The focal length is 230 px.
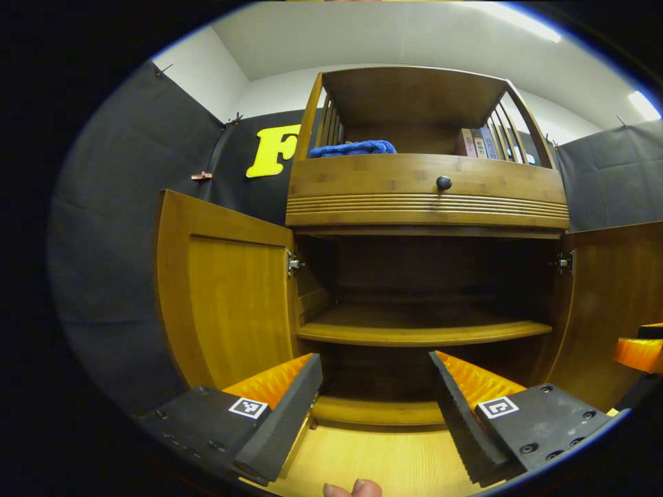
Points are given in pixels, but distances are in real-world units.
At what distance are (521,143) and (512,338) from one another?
0.563m

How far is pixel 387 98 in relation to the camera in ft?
1.928

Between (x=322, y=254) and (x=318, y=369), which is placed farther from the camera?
(x=322, y=254)

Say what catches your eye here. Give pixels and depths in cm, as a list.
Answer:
- wooden shoe cabinet (426,200): 33.4 cm
- blue cloth (355,148): 43.8 cm

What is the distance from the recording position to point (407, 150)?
74.9 centimetres

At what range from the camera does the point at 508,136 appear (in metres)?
0.424

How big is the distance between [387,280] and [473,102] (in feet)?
2.598

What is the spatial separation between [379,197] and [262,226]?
7.79 inches

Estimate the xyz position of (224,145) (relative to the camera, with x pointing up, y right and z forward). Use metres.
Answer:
(0.612, -0.605, 0.964)

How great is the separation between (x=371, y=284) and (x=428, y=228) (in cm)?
42.5

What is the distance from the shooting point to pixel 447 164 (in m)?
0.326

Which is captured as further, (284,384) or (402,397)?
(402,397)

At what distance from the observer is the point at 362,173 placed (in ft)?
1.225

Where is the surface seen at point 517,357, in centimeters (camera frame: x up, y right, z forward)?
(-32.6, 45.5, 34.3)

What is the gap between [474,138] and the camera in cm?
52.7

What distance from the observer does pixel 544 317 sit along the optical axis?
27.6 cm

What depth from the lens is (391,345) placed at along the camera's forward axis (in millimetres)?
348
